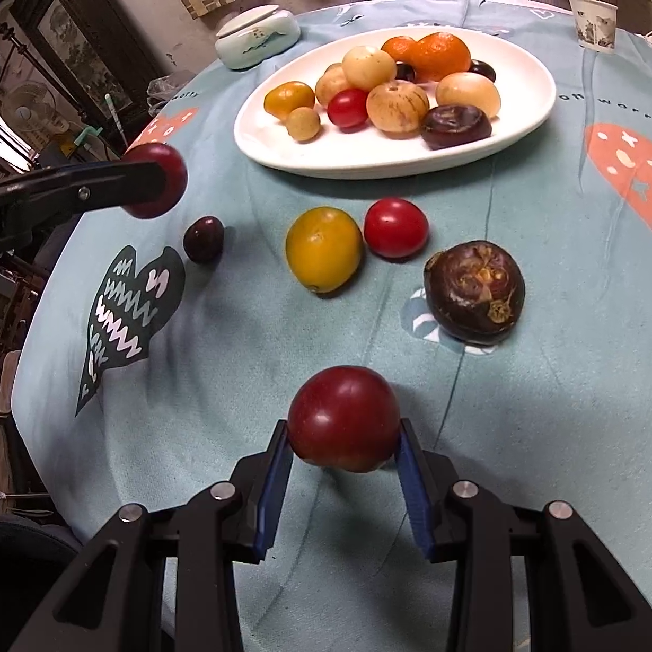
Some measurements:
Which is physically smaller: the red tomato at (x=395, y=223), or the dark brown knobbly fruit at (x=475, y=285)?
the red tomato
In camera terms, the target is the red tomato at (x=395, y=223): what left/right, up/down and forward/back move should the dark brown knobbly fruit at (x=475, y=285) make to get there? Use mm. A rough figure will do.
left: 28 millimetres, up: 33 millimetres, forward: 22 millimetres
Is the yellow fruit at (x=324, y=240) too wide to fit in a gripper that opens to 17 millimetres?
yes
Which way, left or right, should the yellow fruit at (x=324, y=240) be dragged across the image to reach the dark brown knobbly fruit at (x=475, y=285)?
right
